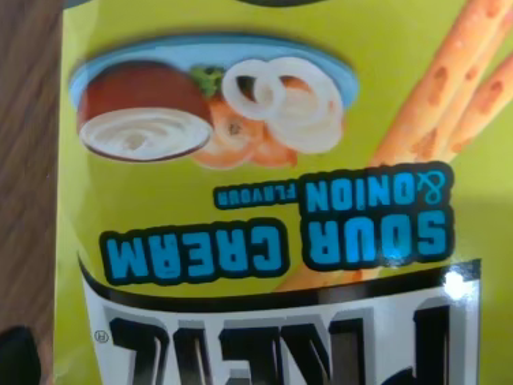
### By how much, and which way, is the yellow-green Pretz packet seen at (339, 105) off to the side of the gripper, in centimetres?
1.4 centimetres to the right

